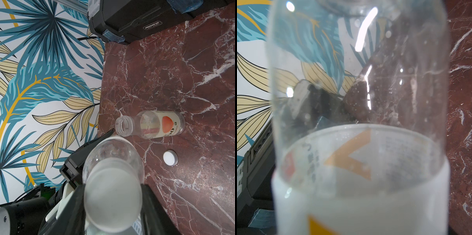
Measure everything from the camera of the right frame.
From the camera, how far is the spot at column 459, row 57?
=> around 32.2 centimeters
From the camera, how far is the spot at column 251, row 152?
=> around 42.4 centimeters
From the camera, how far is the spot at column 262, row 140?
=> around 42.7 centimeters
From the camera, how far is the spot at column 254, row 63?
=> around 42.9 centimeters
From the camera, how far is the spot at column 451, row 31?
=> around 37.4 centimeters
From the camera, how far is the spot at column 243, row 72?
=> around 42.1 centimeters
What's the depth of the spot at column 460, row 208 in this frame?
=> around 20.9 centimeters
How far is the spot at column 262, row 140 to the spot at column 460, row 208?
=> around 51.3 centimeters
